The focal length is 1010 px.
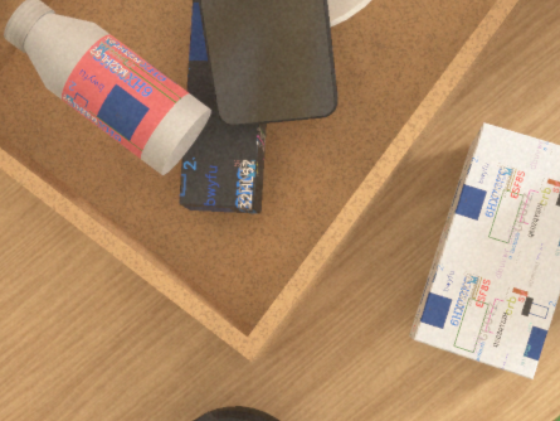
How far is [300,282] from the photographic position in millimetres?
553

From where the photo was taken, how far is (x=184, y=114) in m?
0.557

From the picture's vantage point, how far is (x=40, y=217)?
2.125 ft

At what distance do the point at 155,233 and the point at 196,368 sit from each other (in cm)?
8.9

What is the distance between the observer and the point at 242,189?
595mm

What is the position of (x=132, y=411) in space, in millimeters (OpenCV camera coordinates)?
(-93, 127, 630)

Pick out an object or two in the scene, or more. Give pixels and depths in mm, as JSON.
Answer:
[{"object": "bottle", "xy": [108, 83], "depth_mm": 555}, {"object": "box", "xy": [505, 250], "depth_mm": 542}]

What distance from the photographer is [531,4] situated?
0.632m

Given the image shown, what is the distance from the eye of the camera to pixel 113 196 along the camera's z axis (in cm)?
64.2

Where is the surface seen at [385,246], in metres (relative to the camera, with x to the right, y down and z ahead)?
(0.065, 0.022, 0.626)

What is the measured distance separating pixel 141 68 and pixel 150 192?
102mm

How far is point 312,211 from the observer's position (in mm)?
629

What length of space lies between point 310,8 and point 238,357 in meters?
0.219

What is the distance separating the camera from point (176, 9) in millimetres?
650

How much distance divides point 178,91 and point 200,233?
10.7 centimetres
